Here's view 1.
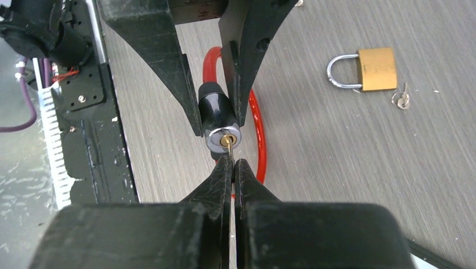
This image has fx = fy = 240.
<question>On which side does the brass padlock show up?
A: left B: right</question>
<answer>B</answer>
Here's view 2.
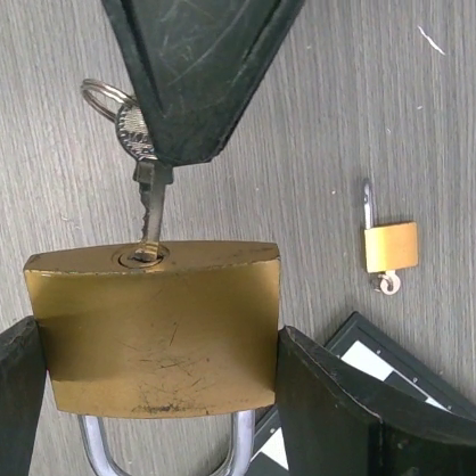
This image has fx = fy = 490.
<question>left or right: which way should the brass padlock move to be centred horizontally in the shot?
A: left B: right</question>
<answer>B</answer>
